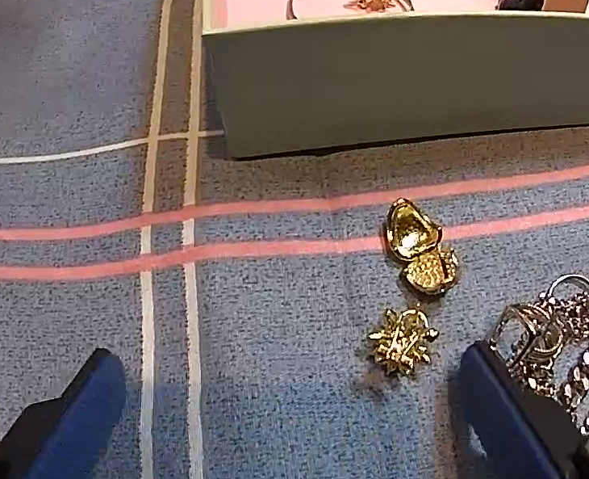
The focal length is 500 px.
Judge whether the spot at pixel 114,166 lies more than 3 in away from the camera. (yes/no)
yes
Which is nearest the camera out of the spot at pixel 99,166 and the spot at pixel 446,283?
Looks like the spot at pixel 446,283.
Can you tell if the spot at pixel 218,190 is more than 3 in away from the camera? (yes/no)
yes
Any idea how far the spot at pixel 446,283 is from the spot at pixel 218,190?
Close to 2.8 in.
